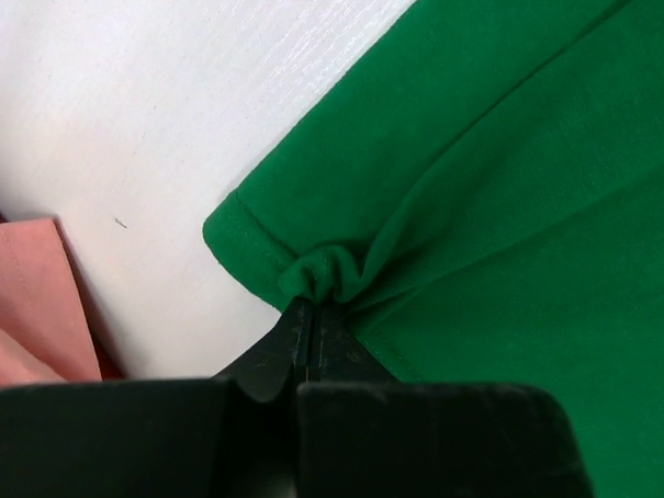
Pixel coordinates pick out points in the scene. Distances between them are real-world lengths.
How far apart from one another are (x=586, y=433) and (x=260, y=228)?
127 mm

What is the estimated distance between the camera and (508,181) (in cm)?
11.3

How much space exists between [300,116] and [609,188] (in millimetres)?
87

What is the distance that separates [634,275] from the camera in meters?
0.111

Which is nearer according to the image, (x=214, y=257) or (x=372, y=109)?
(x=372, y=109)

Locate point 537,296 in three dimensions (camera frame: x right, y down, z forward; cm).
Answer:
(6.0, 1.4, 12.3)

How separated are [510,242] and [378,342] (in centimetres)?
5.8

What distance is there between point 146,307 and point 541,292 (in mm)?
162

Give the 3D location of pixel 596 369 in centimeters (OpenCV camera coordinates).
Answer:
(7.9, 3.6, 12.6)

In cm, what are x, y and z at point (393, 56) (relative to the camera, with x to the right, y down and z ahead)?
(1.6, -5.0, 11.1)

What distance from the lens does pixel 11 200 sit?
19.9 cm

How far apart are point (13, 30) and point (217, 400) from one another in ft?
0.619

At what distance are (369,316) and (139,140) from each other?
10.5cm

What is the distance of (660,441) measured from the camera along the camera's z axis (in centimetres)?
12.9

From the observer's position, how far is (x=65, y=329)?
0.192 metres

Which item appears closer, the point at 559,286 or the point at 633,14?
the point at 633,14

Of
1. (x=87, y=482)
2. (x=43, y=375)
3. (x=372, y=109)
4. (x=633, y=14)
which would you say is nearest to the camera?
(x=87, y=482)

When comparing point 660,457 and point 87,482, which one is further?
point 660,457

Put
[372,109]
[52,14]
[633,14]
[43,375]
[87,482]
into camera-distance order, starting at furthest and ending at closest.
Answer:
1. [43,375]
2. [52,14]
3. [372,109]
4. [633,14]
5. [87,482]

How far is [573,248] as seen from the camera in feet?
0.375

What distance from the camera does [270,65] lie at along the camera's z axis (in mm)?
129

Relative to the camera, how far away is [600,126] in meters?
0.101

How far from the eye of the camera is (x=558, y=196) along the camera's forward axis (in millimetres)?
109
